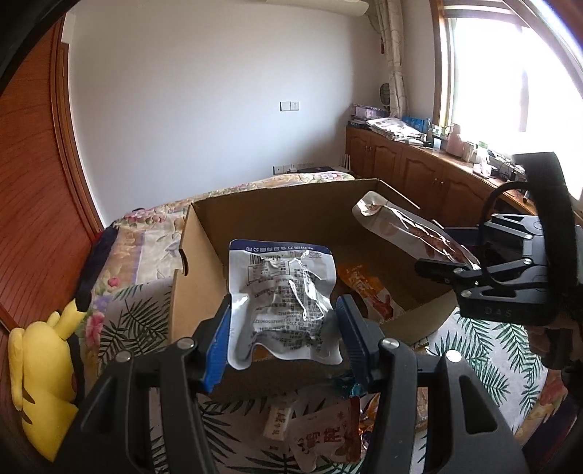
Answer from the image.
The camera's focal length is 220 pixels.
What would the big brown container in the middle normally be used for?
Storing or shipping things
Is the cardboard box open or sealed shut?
The cardboard box is open, with its inside facing the camera.
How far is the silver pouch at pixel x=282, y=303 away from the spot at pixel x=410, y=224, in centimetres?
15.6 centimetres.
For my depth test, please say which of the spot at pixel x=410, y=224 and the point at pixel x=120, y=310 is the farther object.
The point at pixel x=120, y=310.
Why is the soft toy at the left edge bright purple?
The soft toy at the left edge is actually yellow, not purple.
